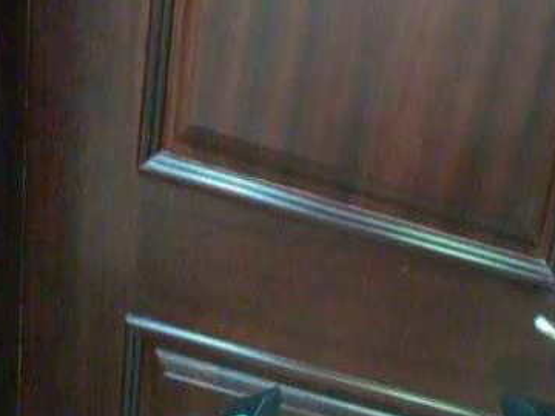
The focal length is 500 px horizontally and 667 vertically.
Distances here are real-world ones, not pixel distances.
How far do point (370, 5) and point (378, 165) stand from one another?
0.389 ft

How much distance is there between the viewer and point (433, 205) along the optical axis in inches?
19.96

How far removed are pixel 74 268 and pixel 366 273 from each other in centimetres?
31.9

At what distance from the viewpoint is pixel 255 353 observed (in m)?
0.57

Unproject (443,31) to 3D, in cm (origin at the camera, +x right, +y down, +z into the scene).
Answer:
(16.3, -13.1, 48.0)

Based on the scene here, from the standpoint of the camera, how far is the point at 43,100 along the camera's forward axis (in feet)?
1.86

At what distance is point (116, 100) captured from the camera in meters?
0.56

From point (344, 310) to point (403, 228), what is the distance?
93mm

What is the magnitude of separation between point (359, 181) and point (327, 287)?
0.305ft

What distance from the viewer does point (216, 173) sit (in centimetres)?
54.5

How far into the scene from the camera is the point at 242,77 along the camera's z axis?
1.739ft

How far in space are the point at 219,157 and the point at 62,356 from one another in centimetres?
25.6

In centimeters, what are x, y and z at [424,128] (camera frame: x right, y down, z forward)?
(15.0, -6.1, 49.8)

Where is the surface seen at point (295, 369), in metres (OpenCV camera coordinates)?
(0.021, 0.135, 0.563)

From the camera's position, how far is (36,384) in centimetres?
62.8

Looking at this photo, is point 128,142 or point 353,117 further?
point 128,142

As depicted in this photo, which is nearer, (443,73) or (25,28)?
(443,73)

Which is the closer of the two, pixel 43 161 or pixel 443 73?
pixel 443 73

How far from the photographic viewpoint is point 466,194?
19.62 inches

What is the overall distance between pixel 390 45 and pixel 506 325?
0.832 feet

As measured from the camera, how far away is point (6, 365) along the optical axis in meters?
0.60
